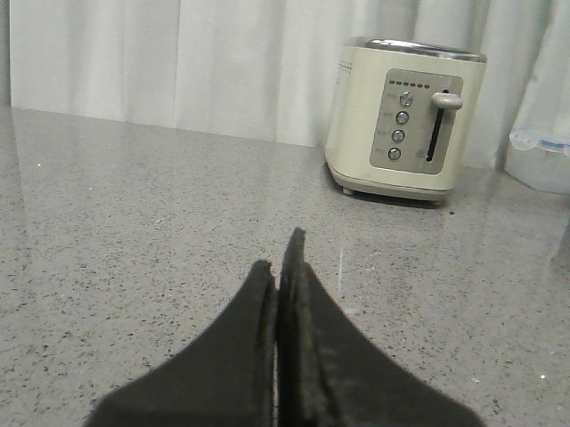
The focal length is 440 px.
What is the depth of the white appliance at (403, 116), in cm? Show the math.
Real size ≈ 16.8 cm
Edge pixels: (390, 195), (416, 42)
Size in pixels = √((416 - 390)² + (195 - 42)²) = 155 px
Distance from the camera = focal length × real size / size in pixels = 440 × 16.8 / 155 = 47.7 cm
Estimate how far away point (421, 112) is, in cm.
47.9
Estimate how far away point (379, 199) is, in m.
0.533
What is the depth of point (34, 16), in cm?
70.2
